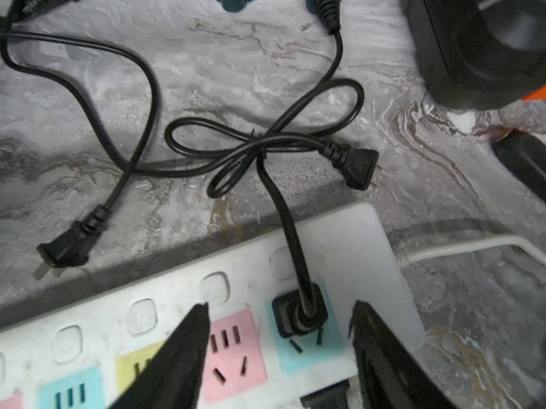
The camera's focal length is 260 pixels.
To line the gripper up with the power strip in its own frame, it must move 6.0 centimeters down.
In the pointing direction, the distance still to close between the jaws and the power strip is 2.0 centimeters.
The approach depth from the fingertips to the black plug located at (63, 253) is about 6.0 centimeters.
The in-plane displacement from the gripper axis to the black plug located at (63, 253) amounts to 13.7 centimeters left and 2.9 centimeters down.
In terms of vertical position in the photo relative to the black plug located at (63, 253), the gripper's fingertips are further down.
